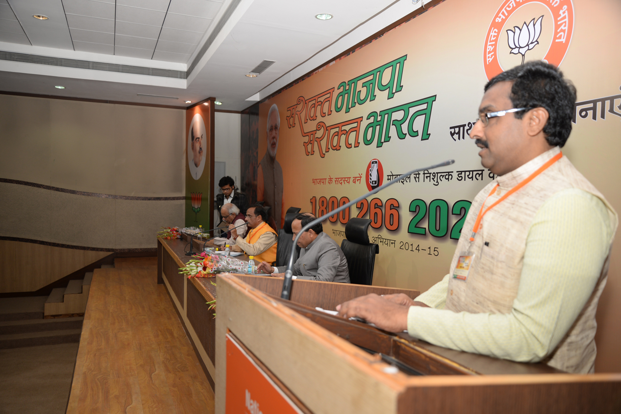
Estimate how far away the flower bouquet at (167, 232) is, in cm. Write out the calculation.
Edge pixels: (157, 233), (181, 233)
Physical size ≈ 34.0 cm
Size in the image = 181 − 157 = 24 px
Focal length ≈ 400 px
Depth = focal length × physical size ÷ size in the image = 400 × 34.0 ÷ 24 = 566.7 cm
